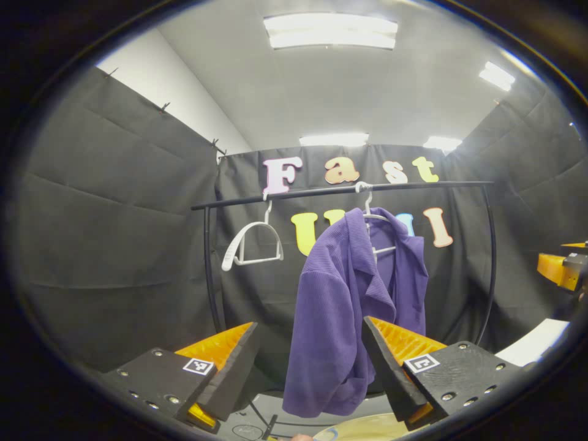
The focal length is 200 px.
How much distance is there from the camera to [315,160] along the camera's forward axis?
1.526 m

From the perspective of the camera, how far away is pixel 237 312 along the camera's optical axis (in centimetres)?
108.7

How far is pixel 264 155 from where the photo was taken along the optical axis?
1639 mm

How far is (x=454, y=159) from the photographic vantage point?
1.035m

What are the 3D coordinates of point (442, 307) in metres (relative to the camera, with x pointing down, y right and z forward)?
(0.620, 0.921, 0.840)

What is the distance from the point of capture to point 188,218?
116.9 centimetres

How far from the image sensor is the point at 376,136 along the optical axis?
255.2cm

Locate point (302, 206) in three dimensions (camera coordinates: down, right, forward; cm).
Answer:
(-11.6, 6.3, 138.4)

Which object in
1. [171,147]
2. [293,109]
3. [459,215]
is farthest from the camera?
[293,109]

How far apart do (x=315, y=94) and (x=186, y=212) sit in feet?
6.764

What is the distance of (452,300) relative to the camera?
83.6 cm

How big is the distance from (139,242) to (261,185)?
3.436 feet

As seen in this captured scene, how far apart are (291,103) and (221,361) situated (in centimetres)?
273.4

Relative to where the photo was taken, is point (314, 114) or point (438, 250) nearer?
point (438, 250)

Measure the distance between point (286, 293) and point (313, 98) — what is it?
2407mm

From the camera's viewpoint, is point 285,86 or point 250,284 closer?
point 250,284

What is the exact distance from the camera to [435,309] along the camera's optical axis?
84.6 cm
